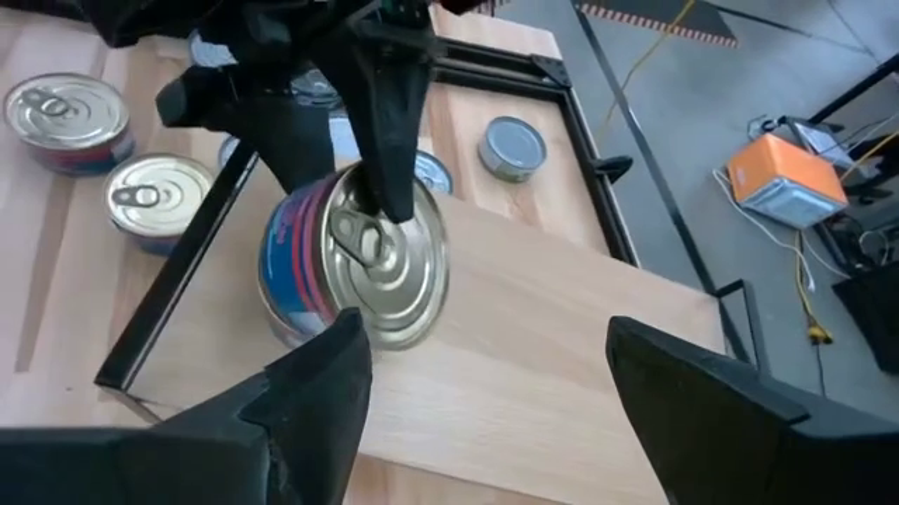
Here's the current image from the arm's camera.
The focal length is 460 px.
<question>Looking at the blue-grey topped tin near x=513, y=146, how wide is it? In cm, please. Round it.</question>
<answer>8cm</answer>
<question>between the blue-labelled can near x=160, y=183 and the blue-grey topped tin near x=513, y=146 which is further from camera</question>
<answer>the blue-grey topped tin</answer>
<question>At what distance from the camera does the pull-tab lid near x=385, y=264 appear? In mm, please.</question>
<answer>196mm</answer>
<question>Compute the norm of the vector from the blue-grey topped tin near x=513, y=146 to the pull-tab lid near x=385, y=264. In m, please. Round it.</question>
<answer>0.43m</answer>
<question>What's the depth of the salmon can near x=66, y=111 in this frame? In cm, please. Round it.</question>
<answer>39cm</answer>
